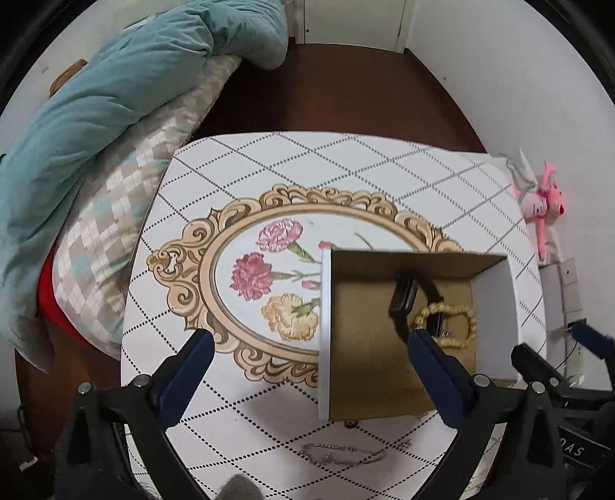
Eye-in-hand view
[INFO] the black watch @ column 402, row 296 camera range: 19.8 cm
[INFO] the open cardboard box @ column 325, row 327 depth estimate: 14.6 cm
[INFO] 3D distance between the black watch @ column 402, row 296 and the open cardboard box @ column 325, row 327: 9.0 cm
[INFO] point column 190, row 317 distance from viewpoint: 21.4 cm
